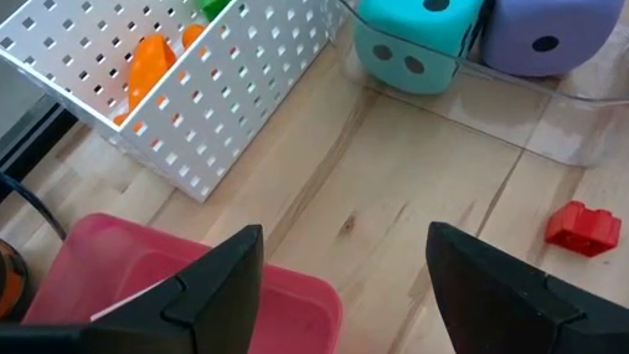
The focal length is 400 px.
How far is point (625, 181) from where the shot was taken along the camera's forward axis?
0.291 meters

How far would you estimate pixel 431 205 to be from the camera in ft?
0.996

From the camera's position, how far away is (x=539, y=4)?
10.54 inches

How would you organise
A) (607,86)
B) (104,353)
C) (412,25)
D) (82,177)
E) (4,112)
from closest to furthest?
(104,353) → (412,25) → (607,86) → (82,177) → (4,112)

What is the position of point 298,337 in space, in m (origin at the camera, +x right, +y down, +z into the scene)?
(-0.011, 0.111, 0.279)

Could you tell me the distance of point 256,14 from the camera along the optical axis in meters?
0.268

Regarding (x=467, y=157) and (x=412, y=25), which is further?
(x=467, y=157)

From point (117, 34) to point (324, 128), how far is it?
196 millimetres

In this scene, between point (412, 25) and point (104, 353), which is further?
point (412, 25)

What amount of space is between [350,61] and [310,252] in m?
0.178

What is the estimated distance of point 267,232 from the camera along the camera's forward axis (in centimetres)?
31.2

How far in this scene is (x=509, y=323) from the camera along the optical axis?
70 mm

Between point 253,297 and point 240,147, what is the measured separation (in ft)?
0.815

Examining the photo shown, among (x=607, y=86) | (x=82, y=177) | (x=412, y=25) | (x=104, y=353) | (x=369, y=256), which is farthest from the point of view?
(x=82, y=177)

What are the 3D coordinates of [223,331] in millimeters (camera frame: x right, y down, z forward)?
(-17, 28, 74)

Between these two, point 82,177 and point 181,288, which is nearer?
point 181,288

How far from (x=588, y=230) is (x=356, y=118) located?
0.600ft

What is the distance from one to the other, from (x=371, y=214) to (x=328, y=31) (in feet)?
0.564

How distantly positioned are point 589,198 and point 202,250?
278mm

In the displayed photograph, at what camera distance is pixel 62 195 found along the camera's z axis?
34.9cm

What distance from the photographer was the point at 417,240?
295 mm

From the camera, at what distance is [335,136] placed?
0.337 metres

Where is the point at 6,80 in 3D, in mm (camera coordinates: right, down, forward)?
(-1273, -400, 1624)
